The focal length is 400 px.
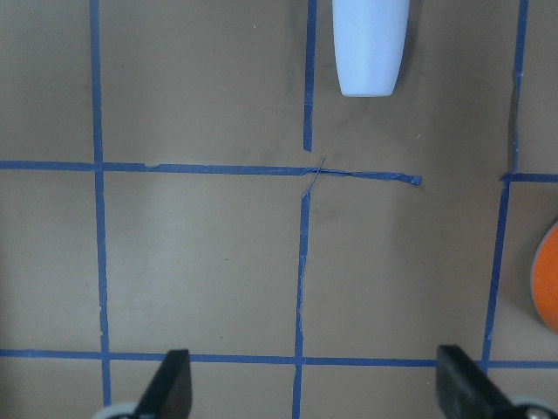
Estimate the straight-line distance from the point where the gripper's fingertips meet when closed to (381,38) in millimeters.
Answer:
328

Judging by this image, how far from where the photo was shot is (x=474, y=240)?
485mm

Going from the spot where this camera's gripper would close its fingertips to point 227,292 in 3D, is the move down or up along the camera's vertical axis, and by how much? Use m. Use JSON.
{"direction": "down", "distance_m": 0.046}

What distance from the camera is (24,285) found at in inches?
19.49

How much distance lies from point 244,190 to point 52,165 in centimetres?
22.6

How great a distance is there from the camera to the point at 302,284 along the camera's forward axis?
0.49 metres

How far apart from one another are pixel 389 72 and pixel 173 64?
9.32 inches

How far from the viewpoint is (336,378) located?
1.682ft

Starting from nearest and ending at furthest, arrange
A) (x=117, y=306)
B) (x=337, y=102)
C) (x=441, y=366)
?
(x=441, y=366) → (x=337, y=102) → (x=117, y=306)

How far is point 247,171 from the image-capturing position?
1.549 ft

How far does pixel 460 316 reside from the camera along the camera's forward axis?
500 mm

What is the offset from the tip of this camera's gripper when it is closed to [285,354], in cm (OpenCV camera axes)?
(-0.9, 12.7, 34.9)

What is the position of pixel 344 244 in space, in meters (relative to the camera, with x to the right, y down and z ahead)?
(0.073, 0.046, 0.486)

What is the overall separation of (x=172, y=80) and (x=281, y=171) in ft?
0.53

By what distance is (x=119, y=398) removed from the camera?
519 millimetres

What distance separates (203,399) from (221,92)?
38.3cm

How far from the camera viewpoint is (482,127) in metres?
0.46

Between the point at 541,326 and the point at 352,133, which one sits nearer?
the point at 352,133

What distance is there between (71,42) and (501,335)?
61.8 centimetres

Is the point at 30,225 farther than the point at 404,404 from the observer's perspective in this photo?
No

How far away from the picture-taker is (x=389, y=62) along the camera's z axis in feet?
1.30

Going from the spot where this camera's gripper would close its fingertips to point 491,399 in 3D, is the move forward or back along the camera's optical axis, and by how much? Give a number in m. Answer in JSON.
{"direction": "back", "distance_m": 0.049}

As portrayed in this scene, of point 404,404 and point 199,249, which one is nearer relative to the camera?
point 199,249

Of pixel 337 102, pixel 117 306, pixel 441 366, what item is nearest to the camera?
pixel 441 366

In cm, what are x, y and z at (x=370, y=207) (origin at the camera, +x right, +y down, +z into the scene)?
(10.3, 0.1, 47.9)

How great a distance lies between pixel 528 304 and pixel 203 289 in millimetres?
403

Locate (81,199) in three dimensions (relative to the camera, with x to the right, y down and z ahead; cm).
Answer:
(-24.0, -0.9, 47.7)
